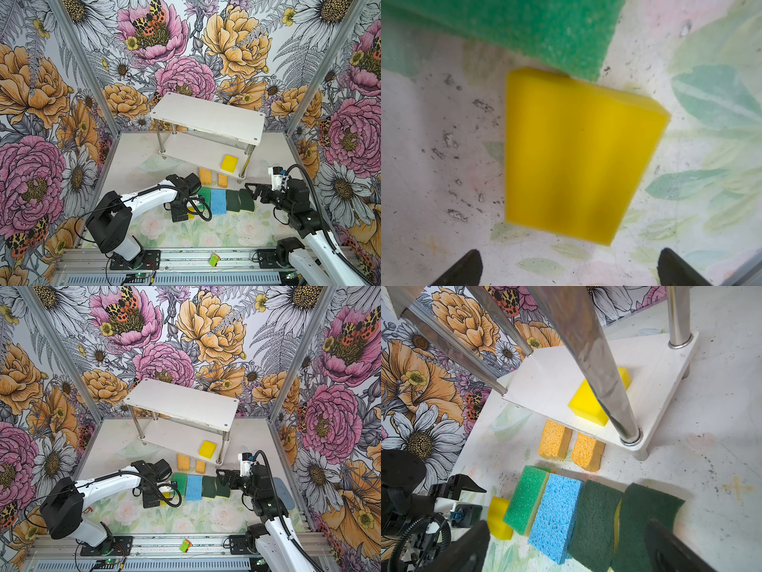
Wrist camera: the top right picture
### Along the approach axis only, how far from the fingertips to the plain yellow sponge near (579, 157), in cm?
1.8 centimetres

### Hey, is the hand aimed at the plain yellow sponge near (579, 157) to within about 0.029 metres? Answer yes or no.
no

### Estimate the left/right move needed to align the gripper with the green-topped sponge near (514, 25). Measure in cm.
1.6 centimetres left

